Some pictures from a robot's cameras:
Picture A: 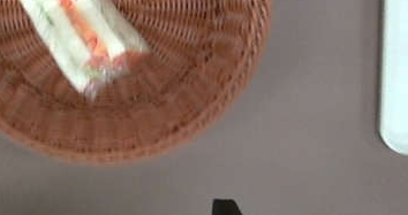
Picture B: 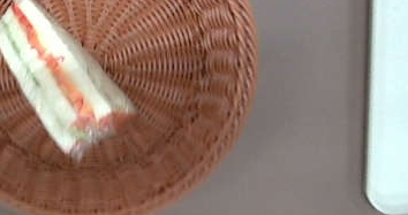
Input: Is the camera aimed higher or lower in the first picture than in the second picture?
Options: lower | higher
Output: lower
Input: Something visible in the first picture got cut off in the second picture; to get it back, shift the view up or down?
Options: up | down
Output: down
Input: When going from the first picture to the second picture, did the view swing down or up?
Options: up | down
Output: up
